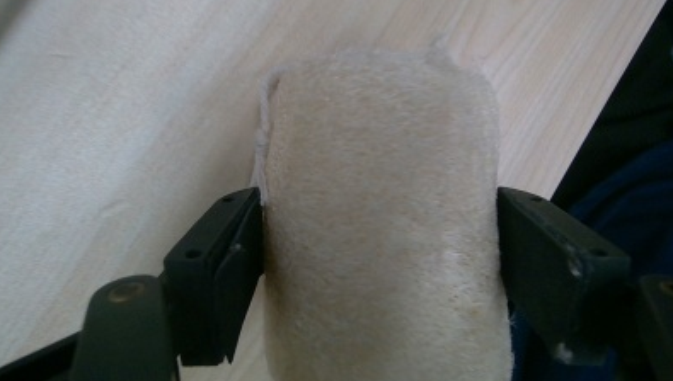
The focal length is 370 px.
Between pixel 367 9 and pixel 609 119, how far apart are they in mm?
207

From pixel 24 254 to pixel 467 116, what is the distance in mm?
123

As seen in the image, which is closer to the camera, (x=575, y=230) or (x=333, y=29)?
(x=575, y=230)

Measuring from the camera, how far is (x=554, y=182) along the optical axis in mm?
166

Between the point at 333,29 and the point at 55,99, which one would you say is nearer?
the point at 55,99

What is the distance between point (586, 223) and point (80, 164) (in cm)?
27.8

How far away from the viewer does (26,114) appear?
99 millimetres

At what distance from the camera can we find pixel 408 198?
3.18 inches

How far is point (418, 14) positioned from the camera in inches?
5.23

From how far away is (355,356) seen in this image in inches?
3.15

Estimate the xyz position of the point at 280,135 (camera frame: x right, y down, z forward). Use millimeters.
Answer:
(-14, -13, 90)

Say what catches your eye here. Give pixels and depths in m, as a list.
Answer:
- loofah (382,215): 0.081 m

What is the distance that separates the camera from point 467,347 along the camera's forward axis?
79 millimetres

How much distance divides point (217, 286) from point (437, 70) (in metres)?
0.066

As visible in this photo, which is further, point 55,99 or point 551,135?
point 551,135

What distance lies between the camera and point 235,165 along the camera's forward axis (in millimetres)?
119

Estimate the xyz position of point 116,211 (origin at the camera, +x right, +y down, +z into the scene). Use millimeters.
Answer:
(-65, 6, 110)

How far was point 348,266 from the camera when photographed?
0.264 ft
